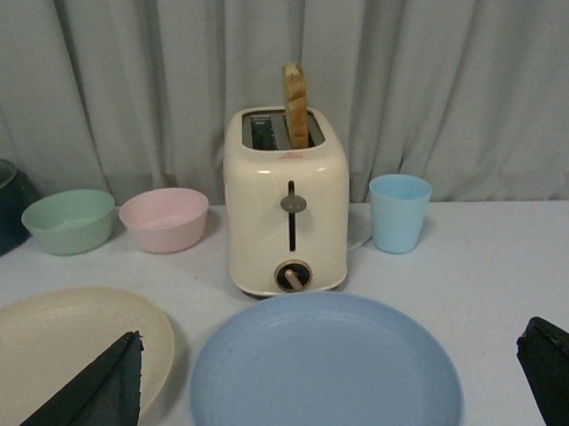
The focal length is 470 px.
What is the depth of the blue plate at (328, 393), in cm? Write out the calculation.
Physical span ≈ 22.3 cm
Edges: (189, 398), (462, 398)
Apparent span = 462 - 189 = 273 px
Distance from the camera = focal length * physical span / apparent span = 470 * 22.3 / 273 = 38.4 cm
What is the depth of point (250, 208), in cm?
47.2
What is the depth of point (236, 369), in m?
0.43
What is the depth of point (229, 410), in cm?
39.2
